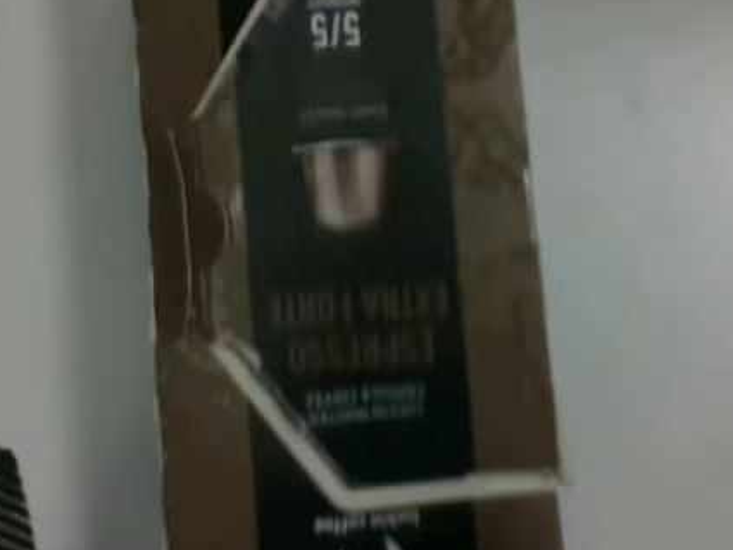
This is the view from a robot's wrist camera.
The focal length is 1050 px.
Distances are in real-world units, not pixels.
* **Euclidean pixel [416, 530]–pixel [595, 169]:** 95 millimetres.
* **pixel [497, 337] camera range:** 179 millimetres.
* **nearest pick (pixel [568, 366], pixel [368, 368]):** Pixel [368, 368].
* **distance between pixel [295, 278] and pixel [497, 337]:** 36 millimetres.
* **estimated 3D distance, pixel [568, 366] to pixel [368, 368]:** 64 millimetres.
* **farthest of pixel [369, 252] and pixel [595, 169]:** Pixel [595, 169].
